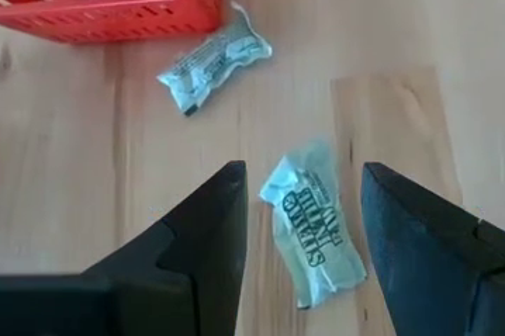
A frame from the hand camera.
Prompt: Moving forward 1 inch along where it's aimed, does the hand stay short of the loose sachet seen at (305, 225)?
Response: yep

